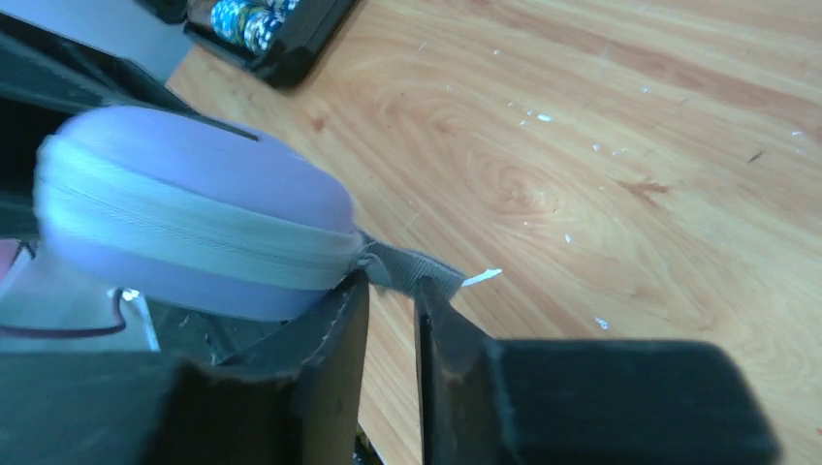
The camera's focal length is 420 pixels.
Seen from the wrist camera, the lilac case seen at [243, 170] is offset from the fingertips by 3.5 centimetres to the left.
